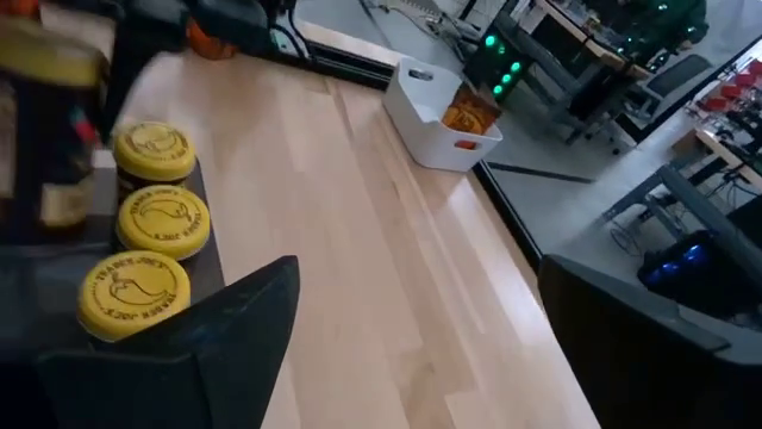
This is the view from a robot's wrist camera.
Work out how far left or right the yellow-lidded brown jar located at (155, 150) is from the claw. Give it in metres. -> About 0.163 metres left, I think.
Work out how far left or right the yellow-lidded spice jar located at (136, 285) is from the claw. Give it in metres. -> About 0.136 metres left, I think.
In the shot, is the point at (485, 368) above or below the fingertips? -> In the shot, the point at (485, 368) is below the fingertips.
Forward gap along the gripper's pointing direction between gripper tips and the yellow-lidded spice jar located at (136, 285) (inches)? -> 3.0 inches forward.
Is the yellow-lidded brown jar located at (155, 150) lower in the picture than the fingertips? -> No.
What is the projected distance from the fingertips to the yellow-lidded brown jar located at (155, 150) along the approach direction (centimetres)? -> 16.3 centimetres.
